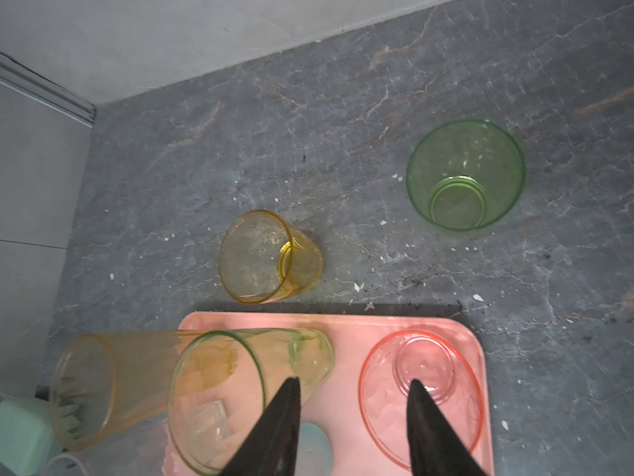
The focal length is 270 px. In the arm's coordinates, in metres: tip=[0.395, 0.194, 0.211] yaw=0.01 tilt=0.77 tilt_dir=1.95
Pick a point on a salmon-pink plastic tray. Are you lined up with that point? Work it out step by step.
Salmon-pink plastic tray: pixel (354, 333)
Going straight down, the gripper lands at: (412, 335)
Error right in the picture ≈ -0.064 m
Error up in the picture ≈ 0.002 m
Picture right, in the arm's axes = (cos(yaw), sin(yaw)) = (cos(0.01), sin(0.01)) = (1.000, 0.010)
Picture up, in the arm's axes = (-sin(yaw), cos(yaw)) = (-0.010, 1.000)
Move = error right × picture right + error up × picture up = -0.064 × (1.000, 0.010) + 0.002 × (-0.010, 1.000) = (-0.064, 0.001) m
New position = tip + move = (0.395, 0.194) + (-0.064, 0.001) = (0.331, 0.195) m
Length of the move = √((-0.064)² + 0.001²) = 0.064 m
Lined up (within 0.02 m)? 0.064 ≥ 0.02, so no
